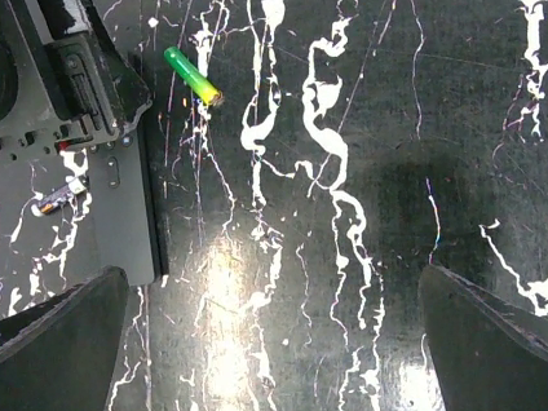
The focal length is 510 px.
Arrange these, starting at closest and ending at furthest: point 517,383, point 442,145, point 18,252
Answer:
point 517,383, point 442,145, point 18,252

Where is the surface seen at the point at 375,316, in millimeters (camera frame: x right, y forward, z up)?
(59, 292, -64)

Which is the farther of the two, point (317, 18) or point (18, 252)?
point (18, 252)

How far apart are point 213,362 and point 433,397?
13.3 centimetres

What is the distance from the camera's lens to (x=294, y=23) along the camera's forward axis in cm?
30.4

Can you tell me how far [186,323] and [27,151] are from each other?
0.141m

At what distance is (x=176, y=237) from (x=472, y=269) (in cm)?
17.9

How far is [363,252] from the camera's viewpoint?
0.962 ft

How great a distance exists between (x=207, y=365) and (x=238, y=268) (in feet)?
0.215

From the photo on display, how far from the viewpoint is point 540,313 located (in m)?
0.269

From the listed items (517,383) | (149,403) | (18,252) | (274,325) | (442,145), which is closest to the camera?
(517,383)

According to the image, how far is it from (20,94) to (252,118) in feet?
0.430

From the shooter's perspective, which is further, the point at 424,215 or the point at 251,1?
the point at 251,1

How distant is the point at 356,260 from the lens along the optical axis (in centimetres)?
29.5

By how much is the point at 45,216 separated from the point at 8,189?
3.6 cm

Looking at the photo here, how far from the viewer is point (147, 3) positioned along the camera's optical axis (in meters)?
0.329

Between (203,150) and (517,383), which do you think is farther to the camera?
(203,150)

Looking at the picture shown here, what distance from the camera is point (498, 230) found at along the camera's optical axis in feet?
0.903

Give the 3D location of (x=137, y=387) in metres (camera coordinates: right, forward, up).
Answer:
(-0.090, 0.330, -0.119)

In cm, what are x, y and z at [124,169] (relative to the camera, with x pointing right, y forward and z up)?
(-9.4, 31.9, 2.2)

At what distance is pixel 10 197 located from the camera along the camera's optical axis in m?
0.355

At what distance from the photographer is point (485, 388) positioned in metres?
0.103

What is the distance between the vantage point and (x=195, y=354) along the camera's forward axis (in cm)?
31.9
